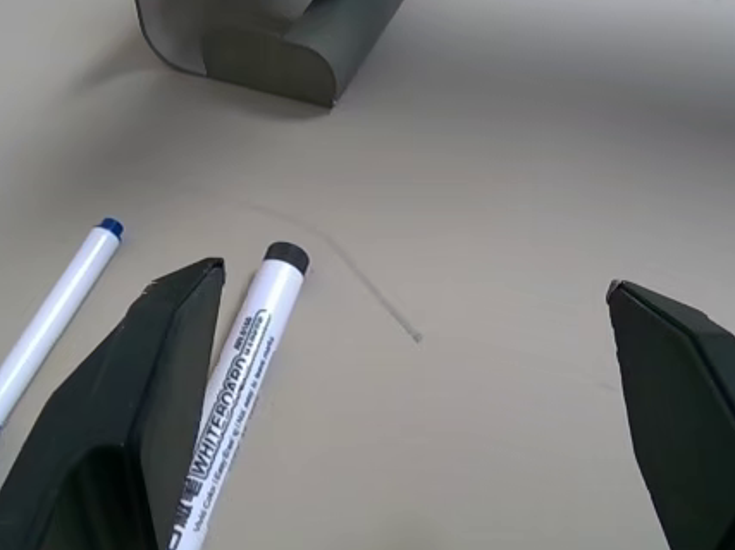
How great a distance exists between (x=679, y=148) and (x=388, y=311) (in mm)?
133

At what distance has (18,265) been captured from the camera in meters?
0.232

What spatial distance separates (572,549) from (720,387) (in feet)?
0.338

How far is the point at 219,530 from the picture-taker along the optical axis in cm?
18.2

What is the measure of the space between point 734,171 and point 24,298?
10.06 inches

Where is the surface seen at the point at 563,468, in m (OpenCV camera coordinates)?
(0.054, 0.053, 0.189)

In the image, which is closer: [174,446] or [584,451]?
[174,446]

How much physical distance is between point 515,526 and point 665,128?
0.553 ft

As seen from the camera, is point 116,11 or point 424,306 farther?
point 116,11

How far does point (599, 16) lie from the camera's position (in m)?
0.308

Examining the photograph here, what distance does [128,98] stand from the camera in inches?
11.02

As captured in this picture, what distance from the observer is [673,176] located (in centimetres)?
25.1

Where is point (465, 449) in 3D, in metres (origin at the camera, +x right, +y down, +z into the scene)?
(0.027, 0.049, 0.193)

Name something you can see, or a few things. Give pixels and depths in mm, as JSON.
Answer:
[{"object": "blue-capped marker", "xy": [14, 368], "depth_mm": 203}, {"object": "black-capped marker", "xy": [221, 446], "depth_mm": 185}]

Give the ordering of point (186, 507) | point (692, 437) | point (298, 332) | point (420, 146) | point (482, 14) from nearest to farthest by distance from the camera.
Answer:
point (692, 437) → point (186, 507) → point (298, 332) → point (420, 146) → point (482, 14)

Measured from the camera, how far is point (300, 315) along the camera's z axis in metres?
0.219

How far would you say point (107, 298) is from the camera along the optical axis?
0.737 feet

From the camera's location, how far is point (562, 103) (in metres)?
0.274
